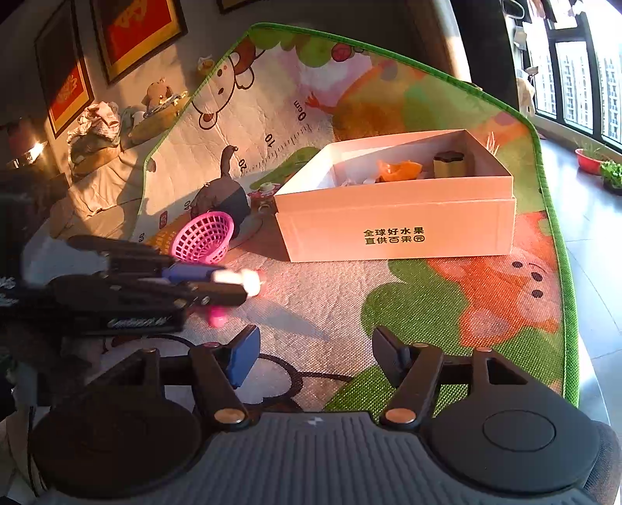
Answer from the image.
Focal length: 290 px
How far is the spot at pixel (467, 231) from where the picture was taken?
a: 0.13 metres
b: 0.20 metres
b
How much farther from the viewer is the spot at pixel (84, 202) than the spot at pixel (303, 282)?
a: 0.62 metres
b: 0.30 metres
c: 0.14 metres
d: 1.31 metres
d
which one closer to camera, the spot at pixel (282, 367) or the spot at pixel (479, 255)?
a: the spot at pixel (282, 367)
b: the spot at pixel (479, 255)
a
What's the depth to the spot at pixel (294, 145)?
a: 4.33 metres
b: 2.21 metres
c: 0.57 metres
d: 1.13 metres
c
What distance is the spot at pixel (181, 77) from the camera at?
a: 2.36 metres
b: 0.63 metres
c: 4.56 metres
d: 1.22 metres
d
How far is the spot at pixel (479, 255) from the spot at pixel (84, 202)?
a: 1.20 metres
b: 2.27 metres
b
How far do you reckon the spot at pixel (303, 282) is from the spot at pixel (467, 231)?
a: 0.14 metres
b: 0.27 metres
a
